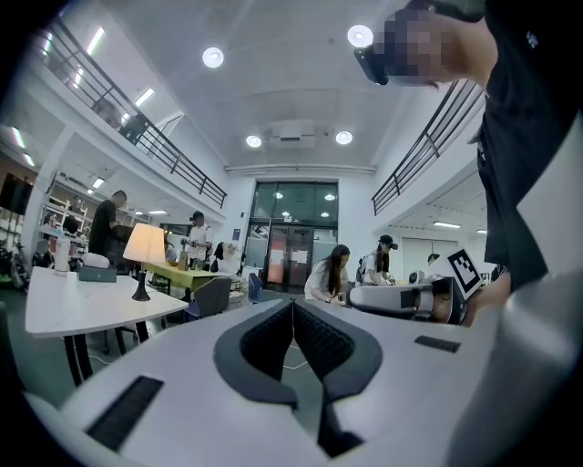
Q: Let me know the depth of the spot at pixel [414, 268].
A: Close to 13.2 feet.
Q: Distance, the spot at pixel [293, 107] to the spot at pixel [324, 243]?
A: roughly 15.5 feet
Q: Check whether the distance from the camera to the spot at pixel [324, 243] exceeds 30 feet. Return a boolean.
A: false
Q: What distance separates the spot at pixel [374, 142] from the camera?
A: Its depth is about 13.1 feet.
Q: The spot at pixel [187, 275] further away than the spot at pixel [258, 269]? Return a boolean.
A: false
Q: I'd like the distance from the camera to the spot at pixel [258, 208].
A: Estimated at 18.5 feet.
